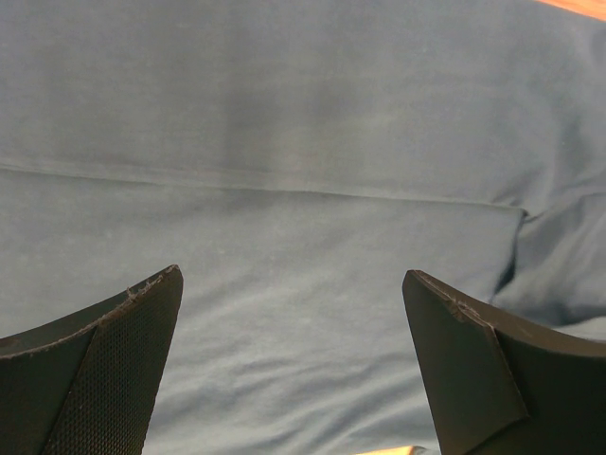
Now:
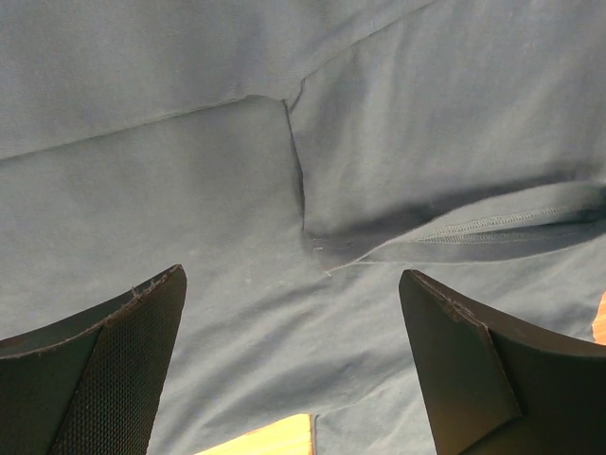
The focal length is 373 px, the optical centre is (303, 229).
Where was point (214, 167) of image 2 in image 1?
[458, 244]
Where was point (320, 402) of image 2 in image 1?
[421, 442]
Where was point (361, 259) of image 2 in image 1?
hidden
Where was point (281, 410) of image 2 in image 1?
[392, 441]
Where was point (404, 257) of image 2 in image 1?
hidden
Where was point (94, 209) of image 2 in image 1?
[374, 246]
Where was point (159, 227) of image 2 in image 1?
[403, 272]
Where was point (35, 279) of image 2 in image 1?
[305, 281]
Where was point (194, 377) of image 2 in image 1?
[354, 392]
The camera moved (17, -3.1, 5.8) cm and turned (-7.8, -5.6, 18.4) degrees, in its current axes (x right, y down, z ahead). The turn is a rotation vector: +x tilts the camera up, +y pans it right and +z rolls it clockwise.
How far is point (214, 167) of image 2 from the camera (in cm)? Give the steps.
In image 1: (458, 244)
Lens distortion: small
With the camera's turn undone = (458, 244) rotated by (7.8, 5.6, -18.4) degrees = (493, 134)
Parallax in x = 493 - 214 = 279 px
Pixels from centre = 493 - 303 = 190 px
Depth = (focal length × move right - pixels from centre × move ahead) / parallax = (373 × 17 - 190 × 5.8) / 279 = (6341 - 1102) / 279 = 5239 / 279 = 18.8 cm
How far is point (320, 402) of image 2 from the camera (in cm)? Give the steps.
In image 1: (421, 442)
Lens distortion: small
With the camera's turn undone = (421, 442) rotated by (7.8, 5.6, -18.4) degrees = (507, 336)
Parallax in x = 507 - 320 = 187 px
Pixels from centre = 507 - 303 = 204 px
Depth = (focal length × move right - pixels from centre × move ahead) / parallax = (373 × 17 - 204 × 5.8) / 187 = (6341 - 1183.2) / 187 = 5157.8 / 187 = 27.6 cm
